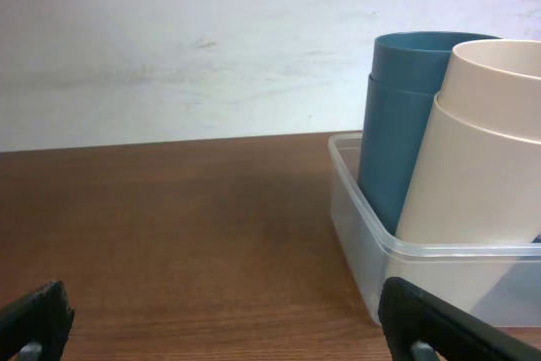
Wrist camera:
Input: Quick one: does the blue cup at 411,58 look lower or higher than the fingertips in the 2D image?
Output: In the 2D image, the blue cup at 411,58 appears higher than the fingertips.
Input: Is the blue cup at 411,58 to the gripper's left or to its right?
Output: Right!
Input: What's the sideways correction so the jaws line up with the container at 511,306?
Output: From here, 21.1 cm to the right.
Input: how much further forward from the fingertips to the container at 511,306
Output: 10.3 cm forward.
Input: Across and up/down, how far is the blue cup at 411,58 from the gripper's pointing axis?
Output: The gripper should go 13.5 cm to the right and 4.8 cm up.
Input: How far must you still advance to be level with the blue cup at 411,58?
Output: Approximately 18.1 cm.
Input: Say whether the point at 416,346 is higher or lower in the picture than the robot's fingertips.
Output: In the picture, the point at 416,346 appears lower than the robot's fingertips.
